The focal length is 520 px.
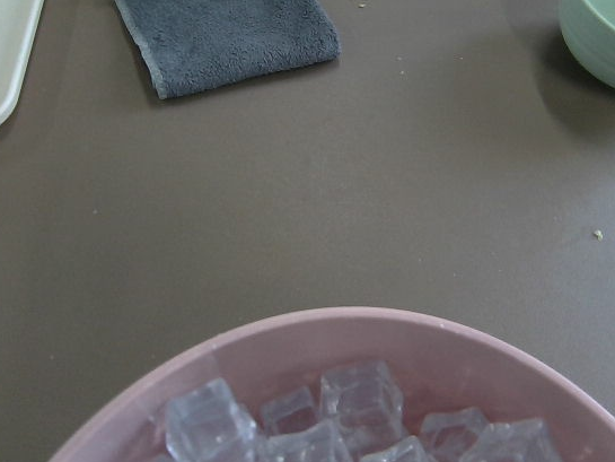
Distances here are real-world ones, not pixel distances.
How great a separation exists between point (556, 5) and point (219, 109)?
0.899 ft

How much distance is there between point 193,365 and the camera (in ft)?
0.498

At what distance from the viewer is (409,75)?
0.343 meters

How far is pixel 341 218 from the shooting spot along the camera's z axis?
11.38 inches

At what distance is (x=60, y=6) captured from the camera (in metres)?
0.349

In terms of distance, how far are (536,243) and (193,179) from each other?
0.645 ft

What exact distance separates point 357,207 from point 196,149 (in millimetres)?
98

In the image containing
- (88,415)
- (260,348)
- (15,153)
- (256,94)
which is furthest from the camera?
(256,94)

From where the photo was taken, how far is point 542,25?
0.376 m

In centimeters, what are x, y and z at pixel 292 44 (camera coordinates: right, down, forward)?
(-0.9, -11.9, 32.9)

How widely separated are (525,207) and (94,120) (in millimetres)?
257

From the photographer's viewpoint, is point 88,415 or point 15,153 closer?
point 88,415

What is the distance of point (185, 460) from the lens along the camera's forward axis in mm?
172

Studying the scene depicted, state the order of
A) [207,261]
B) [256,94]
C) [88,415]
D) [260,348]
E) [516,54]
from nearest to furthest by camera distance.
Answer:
[260,348], [88,415], [207,261], [256,94], [516,54]

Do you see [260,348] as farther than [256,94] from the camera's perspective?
No

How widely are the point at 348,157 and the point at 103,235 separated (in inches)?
5.58

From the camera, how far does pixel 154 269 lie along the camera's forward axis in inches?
10.56

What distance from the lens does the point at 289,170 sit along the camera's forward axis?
30.1 centimetres

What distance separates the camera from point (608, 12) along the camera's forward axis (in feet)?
1.179

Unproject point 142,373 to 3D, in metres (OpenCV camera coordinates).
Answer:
(-0.075, 0.065, 0.245)

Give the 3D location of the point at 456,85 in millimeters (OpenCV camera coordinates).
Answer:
(99, -97, 342)

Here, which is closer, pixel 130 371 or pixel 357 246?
pixel 130 371

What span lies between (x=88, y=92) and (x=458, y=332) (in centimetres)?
26.4
